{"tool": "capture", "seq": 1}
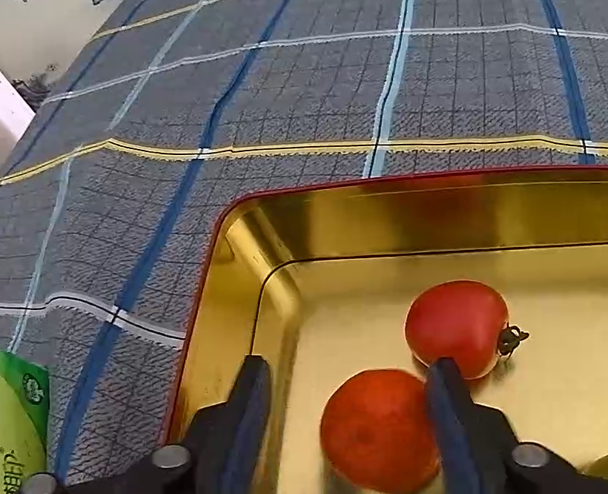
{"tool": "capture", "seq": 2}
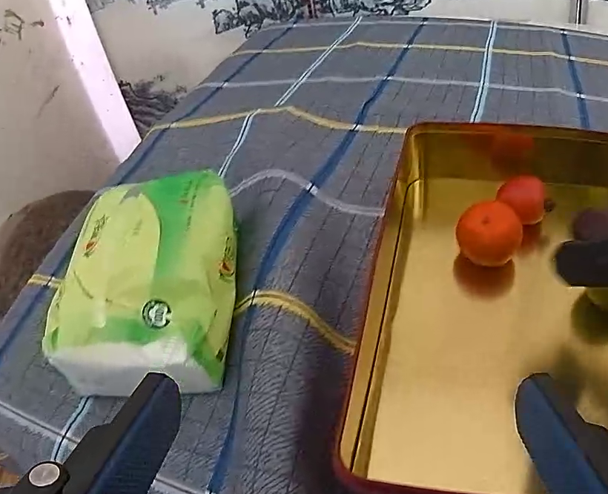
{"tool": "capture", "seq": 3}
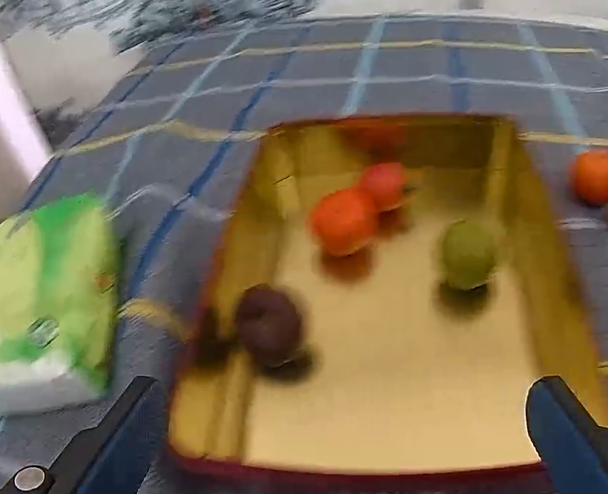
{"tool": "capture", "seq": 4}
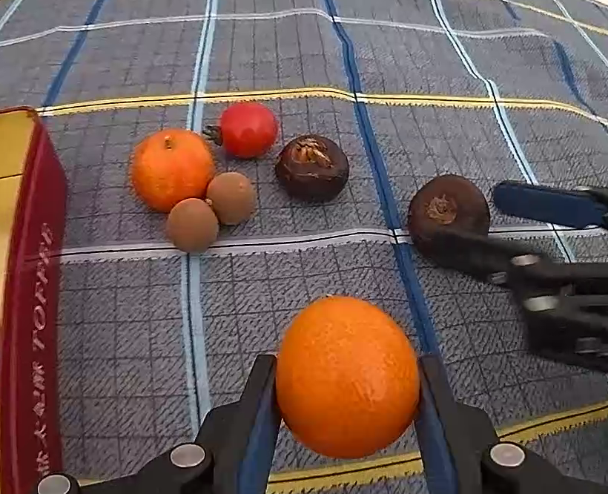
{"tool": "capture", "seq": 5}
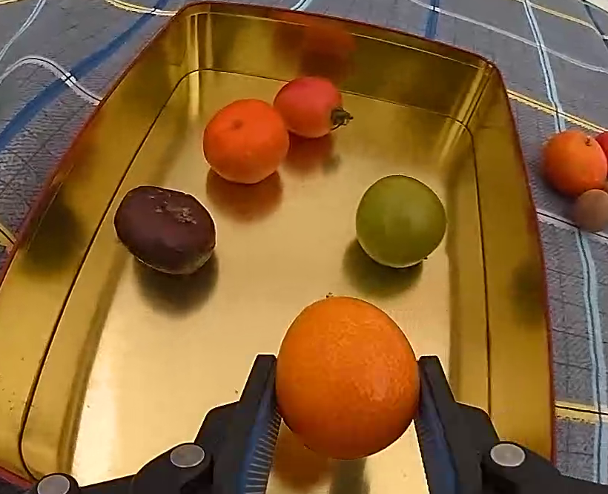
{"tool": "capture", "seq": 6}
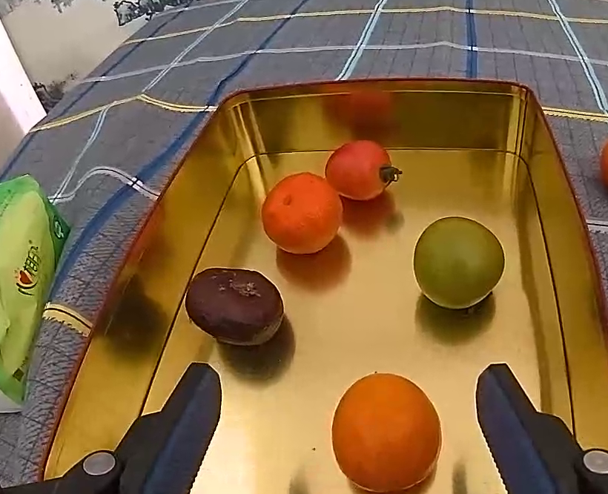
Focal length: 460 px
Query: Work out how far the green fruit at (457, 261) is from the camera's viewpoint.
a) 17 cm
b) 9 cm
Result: a
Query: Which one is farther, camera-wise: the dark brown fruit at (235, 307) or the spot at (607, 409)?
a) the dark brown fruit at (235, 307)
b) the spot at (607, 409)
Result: a
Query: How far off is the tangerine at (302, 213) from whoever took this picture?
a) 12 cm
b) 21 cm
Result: b
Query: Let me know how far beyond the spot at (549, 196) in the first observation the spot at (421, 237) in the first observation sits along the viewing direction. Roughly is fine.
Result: 3 cm
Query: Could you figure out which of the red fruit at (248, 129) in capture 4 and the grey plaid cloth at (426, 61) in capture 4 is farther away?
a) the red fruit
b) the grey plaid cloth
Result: b
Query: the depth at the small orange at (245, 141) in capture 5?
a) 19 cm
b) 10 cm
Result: a
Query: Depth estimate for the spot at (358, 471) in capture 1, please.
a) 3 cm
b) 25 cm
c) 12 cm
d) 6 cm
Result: c
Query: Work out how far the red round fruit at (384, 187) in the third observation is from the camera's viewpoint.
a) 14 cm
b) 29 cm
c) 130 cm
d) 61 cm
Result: b
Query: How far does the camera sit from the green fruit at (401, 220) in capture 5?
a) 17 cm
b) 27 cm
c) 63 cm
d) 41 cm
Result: a
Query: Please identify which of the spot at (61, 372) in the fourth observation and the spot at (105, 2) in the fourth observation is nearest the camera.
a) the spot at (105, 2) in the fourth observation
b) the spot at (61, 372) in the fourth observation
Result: b
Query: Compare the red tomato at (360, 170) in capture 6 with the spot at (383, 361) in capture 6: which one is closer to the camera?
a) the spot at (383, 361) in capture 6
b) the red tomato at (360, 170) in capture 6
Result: a
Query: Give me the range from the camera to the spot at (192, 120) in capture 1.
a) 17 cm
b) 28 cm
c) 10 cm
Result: b
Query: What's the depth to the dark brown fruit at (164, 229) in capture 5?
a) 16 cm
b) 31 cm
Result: a
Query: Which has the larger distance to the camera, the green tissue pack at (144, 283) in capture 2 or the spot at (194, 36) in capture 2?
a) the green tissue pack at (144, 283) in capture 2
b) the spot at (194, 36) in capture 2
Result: b
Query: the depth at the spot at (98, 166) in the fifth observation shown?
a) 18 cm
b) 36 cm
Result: a
